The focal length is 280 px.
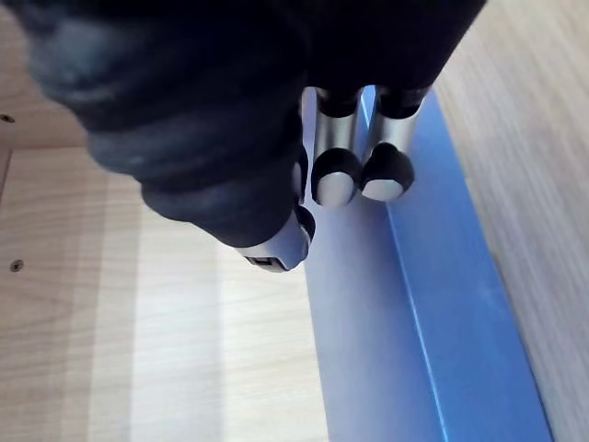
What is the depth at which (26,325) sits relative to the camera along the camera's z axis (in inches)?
11.50

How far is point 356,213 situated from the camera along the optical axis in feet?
0.482

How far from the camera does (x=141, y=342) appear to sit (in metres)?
0.289

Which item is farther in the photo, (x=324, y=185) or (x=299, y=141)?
(x=324, y=185)

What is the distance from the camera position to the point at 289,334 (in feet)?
0.992

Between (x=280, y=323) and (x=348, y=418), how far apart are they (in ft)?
0.392

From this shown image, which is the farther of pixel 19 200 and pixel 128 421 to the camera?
pixel 19 200

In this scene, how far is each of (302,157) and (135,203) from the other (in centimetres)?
30.1

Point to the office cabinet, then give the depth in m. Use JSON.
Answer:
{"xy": [119, 322], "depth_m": 0.295}

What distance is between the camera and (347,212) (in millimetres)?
160

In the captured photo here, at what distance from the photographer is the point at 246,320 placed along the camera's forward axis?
0.303m

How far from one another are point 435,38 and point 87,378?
375 millimetres

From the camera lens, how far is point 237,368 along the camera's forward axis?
11.21 inches

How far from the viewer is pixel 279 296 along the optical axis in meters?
0.316

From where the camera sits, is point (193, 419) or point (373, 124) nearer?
point (373, 124)

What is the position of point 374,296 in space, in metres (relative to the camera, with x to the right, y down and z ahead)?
(0.045, 0.033, 0.141)

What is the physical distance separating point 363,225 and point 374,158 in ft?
0.132

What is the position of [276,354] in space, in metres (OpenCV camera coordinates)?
(-0.010, 0.130, 0.294)
